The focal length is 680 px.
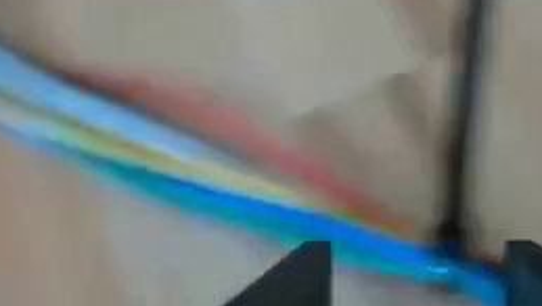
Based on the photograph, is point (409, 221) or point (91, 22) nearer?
point (409, 221)

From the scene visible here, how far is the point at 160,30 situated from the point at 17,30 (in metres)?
0.037

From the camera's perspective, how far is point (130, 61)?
0.539 ft

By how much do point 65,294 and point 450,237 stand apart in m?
0.078

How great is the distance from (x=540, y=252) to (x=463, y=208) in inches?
1.45

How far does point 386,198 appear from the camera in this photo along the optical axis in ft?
0.447

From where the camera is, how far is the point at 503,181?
13.2cm

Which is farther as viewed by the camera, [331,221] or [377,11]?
[377,11]

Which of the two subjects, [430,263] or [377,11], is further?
[377,11]

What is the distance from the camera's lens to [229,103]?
0.153 meters

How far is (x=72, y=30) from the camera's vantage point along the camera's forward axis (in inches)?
6.78

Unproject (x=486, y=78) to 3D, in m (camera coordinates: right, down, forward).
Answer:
(0.047, -0.016, 0.143)

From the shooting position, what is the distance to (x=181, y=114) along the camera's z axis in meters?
0.155

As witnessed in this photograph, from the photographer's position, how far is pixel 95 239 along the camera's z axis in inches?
5.75

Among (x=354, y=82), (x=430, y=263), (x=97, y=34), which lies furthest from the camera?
(x=97, y=34)

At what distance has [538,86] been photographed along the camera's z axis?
0.139 m

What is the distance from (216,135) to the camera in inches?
5.93

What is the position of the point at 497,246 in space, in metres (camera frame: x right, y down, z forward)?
(0.044, 0.018, 0.127)

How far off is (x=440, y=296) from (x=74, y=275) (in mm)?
74

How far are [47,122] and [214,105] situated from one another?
3.9cm

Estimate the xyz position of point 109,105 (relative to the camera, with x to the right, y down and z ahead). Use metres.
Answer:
(-0.036, -0.011, 0.159)

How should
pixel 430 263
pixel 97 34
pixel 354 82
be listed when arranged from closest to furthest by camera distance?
pixel 430 263, pixel 354 82, pixel 97 34

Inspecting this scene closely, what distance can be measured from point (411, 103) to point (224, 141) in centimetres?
4.1
